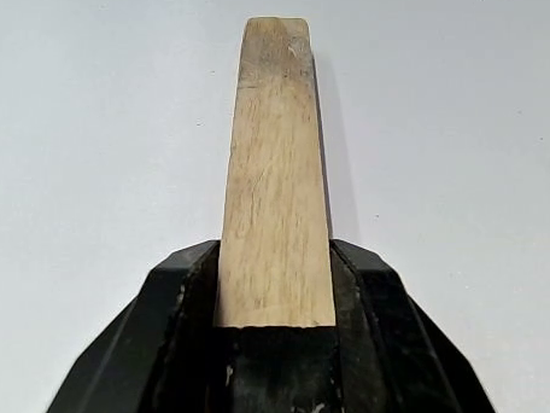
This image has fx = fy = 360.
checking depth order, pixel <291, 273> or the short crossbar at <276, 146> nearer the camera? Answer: Pixel <291, 273> is nearer the lens.
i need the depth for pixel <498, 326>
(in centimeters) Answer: Approximately 10.1 cm.
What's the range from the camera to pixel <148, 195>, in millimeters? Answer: Close to 127 mm.
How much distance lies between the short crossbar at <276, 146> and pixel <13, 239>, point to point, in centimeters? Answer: Around 8.7 cm, point to point.
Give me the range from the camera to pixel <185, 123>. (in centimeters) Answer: The depth is 14.6 cm.
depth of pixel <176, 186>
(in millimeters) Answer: I'd say 130 mm.
